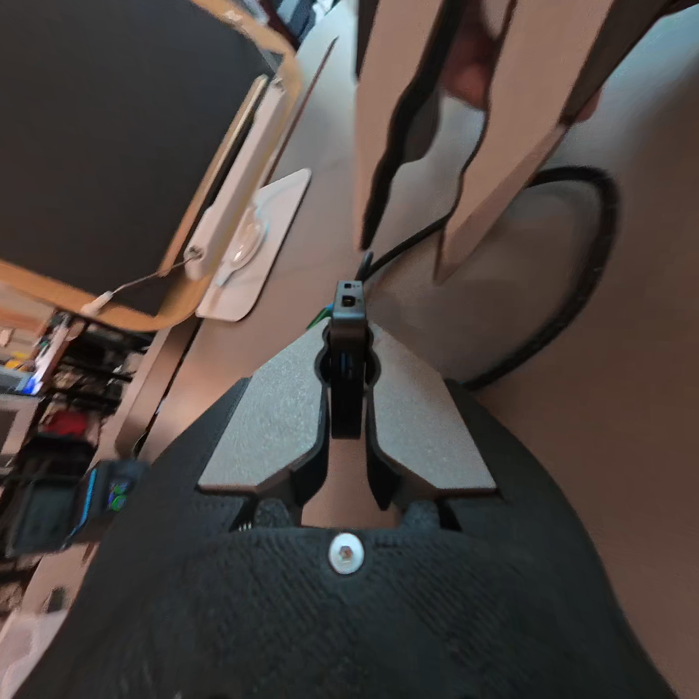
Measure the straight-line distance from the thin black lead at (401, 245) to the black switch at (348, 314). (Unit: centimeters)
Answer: Looks like 13.4cm.
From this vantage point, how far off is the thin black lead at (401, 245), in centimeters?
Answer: Estimated at 22.3cm.
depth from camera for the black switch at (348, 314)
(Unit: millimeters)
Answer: Its depth is about 113mm.
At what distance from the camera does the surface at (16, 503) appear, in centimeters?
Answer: Approximately 144.4cm.
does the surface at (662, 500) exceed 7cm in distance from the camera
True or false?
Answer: True.
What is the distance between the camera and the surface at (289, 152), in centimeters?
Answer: It's 45.9cm away.
